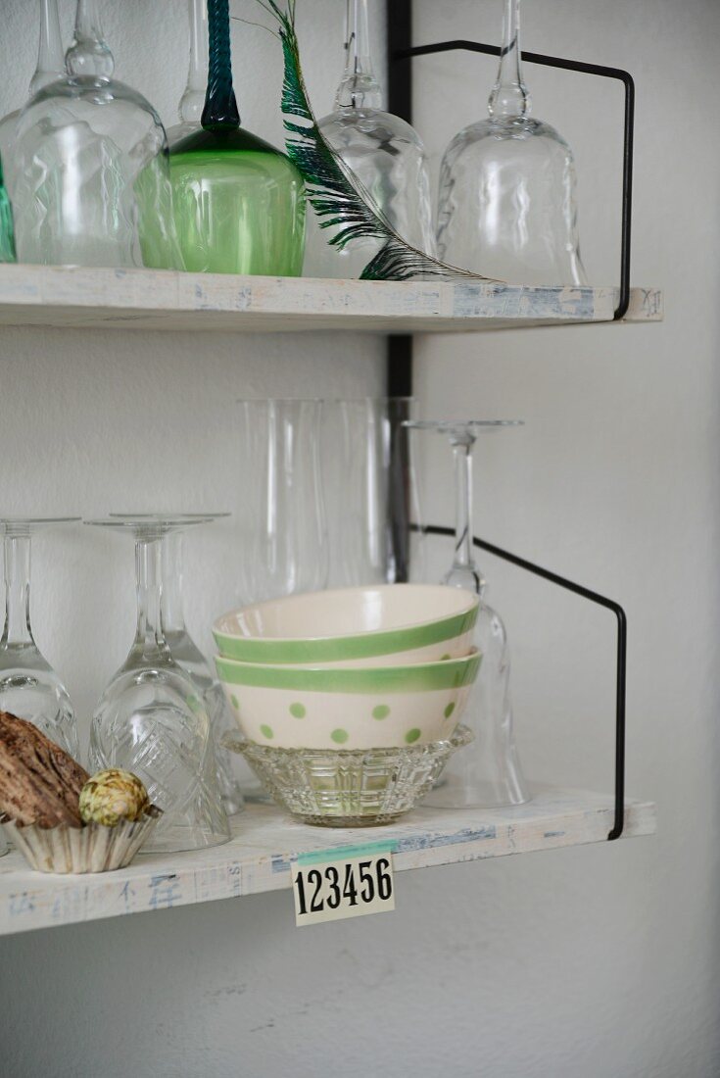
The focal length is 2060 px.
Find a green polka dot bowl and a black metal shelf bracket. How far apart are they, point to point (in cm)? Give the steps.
Green polka dot bowl: at (353, 627), depth ≈ 104.4 cm
Black metal shelf bracket: at (618, 666), depth ≈ 102.0 cm
Gap in the image plane ≈ 13.2 cm
Depth gap = 104.4 - 102.0 = 2.4 cm
Total distance = √(gap in the image plane² + depth gap²) = √(13.2² + 2.4²) = 13.4 cm
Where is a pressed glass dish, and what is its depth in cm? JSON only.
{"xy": [348, 778], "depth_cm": 96.4}
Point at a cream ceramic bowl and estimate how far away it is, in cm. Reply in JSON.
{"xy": [347, 702], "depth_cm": 95.1}
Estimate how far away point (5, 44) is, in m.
1.019
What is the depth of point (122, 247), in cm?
91.3
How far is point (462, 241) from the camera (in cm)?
101.6
